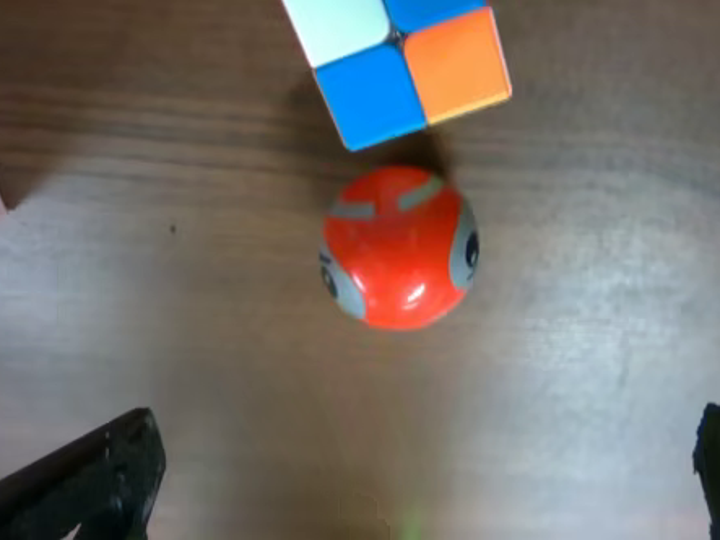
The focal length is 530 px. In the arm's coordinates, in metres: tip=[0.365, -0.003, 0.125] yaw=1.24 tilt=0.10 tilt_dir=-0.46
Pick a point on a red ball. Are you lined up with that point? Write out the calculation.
Red ball: at (400, 231)
Going straight down, the gripper lands at: (421, 217)
Error right in the image ≈ -0.007 m
Error up in the image ≈ -0.004 m
Image right, in the arm's axes = (cos(yaw), sin(yaw)) = (cos(1.24), sin(1.24)) = (0.325, 0.946)
Image up, in the arm's axes = (-sin(yaw), cos(yaw)) = (-0.946, 0.325)
Move = error right · image right + error up · image up = -0.007 · (0.325, 0.946) + (-0.004) · (-0.946, 0.325) = (0.002, -0.008) m
Goal = tip + move = (0.365, -0.003) + (0.002, -0.008) = (0.367, -0.011) m
Length of the move = √(0.002² + (-0.008)²) = 0.008 m
Lined up (within 0.02 m)? 0.008 < 0.02, so yes
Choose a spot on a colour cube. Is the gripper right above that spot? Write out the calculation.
Colour cube: at (390, 12)
Going straight down, the gripper lands at: (421, 217)
Error right in the image ≈ -0.008 m
Error up in the image ≈ 0.062 m
Image right, in the arm's axes = (cos(yaw), sin(yaw)) = (cos(1.24), sin(1.24)) = (0.325, 0.946)
Image up, in the arm's axes = (-sin(yaw), cos(yaw)) = (-0.946, 0.325)
Move = error right · image right + error up · image up = -0.008 · (0.325, 0.946) + 0.062 · (-0.946, 0.325) = (-0.061, 0.013) m
Goal = tip + move = (0.365, -0.003) + (-0.061, 0.013) = (0.304, 0.010) m
Length of the move = √((-0.061)² + 0.013²) = 0.062 m
Lined up (within 0.02 m)? 0.062 ≥ 0.02, so no
